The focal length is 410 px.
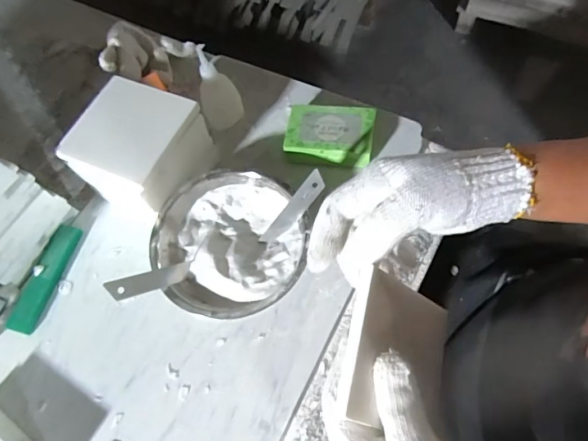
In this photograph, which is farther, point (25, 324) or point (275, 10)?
point (275, 10)

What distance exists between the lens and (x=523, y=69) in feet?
4.873

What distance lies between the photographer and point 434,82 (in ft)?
4.897

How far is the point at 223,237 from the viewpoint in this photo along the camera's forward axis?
407 mm

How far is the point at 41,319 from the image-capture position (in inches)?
16.04

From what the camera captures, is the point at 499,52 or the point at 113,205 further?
the point at 499,52

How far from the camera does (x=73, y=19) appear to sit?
0.630 m

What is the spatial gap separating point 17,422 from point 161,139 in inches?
11.33

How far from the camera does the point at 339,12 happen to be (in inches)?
57.36

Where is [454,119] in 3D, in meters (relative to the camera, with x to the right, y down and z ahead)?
(0.551, -0.345, 1.412)

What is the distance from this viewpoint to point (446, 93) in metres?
1.468

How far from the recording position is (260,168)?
458 millimetres

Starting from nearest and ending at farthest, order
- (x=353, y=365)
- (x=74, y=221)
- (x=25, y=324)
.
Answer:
(x=353, y=365), (x=25, y=324), (x=74, y=221)

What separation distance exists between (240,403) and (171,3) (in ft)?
4.746

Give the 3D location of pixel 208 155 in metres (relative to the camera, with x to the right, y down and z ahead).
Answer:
(-0.092, -0.071, 0.445)

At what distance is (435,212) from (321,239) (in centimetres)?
7.9

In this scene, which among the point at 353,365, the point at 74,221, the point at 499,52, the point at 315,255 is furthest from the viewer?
the point at 499,52

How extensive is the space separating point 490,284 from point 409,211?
11.34 inches

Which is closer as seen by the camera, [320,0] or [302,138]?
[302,138]

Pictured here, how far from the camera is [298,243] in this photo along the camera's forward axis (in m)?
0.384

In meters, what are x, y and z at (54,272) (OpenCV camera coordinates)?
(-0.245, 0.053, 0.421)

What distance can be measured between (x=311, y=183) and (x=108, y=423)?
0.278 m

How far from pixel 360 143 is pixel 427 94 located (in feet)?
3.846
